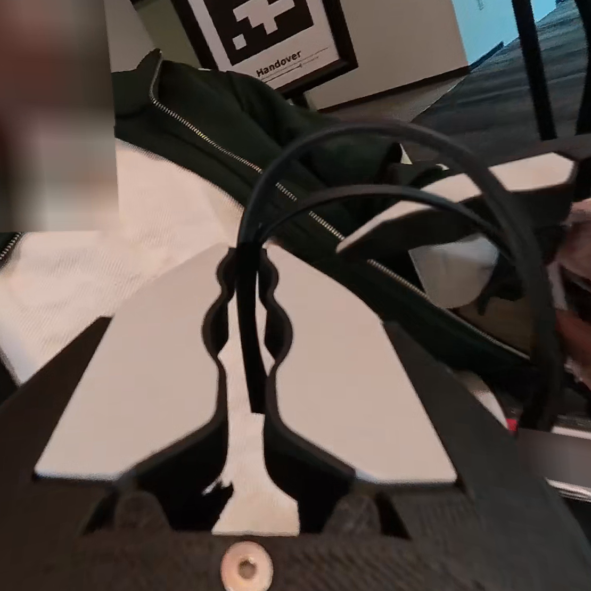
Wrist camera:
Input: For this image, is the point at (x=383, y=114) less than 9 meters away from the camera? Write 1 for yes and 0 for no.
Output: 1
Input: For this image, is the point at (x=507, y=329) less than 0.3 meters away from the camera? Write 1 for yes and 0 for no.
Output: 0
Input: For this image, is the point at (x=589, y=92) less than 2 meters away from the camera? Write 1 for yes and 0 for no.
Output: 1
Input: For this image, is the point at (x=436, y=227) less than 0.1 meters away from the camera? Write 1 for yes and 0 for no.
Output: 0
Input: For this image, is the point at (x=453, y=232) less than 0.4 meters away from the camera? Write 1 for yes and 0 for no.
Output: 1
